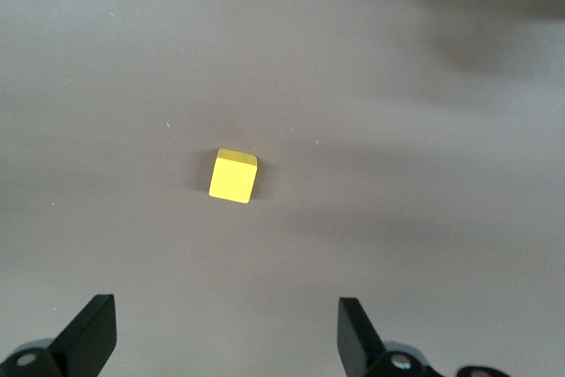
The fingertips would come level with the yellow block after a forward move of 12 inches.
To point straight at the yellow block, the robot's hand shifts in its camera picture up.
